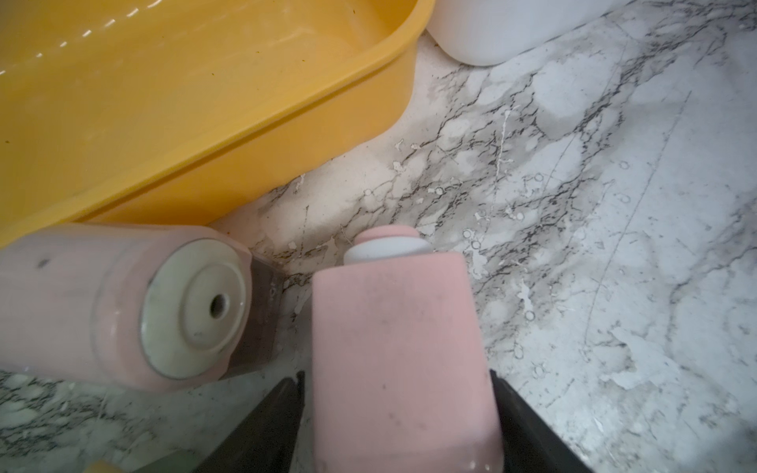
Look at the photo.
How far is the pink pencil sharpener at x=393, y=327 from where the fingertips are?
about 3.4 cm
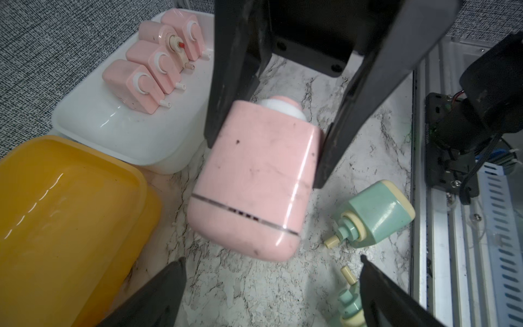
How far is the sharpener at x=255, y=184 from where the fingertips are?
about 4.5 cm
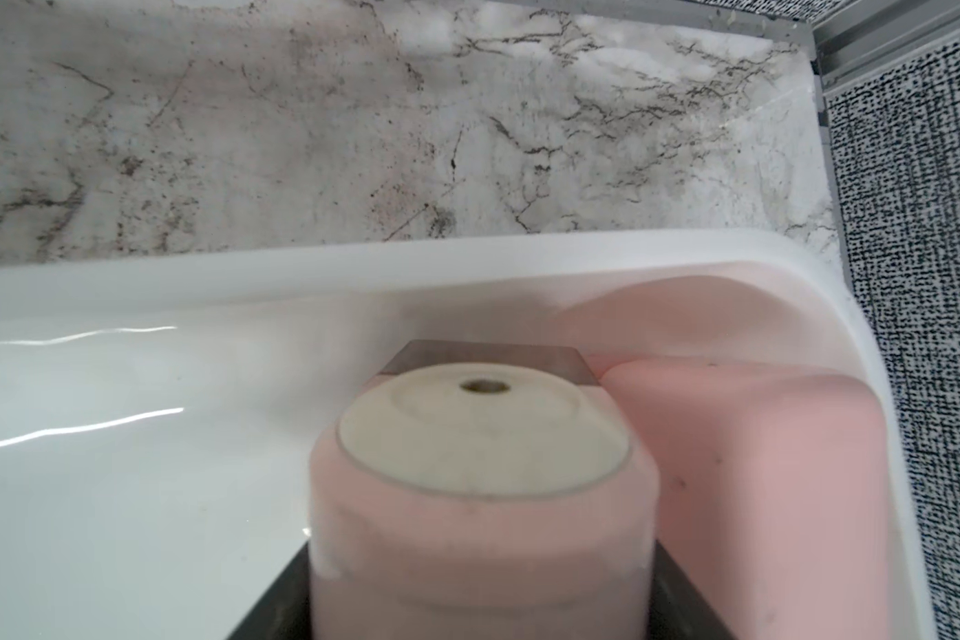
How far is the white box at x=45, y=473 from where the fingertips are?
about 11.1 cm
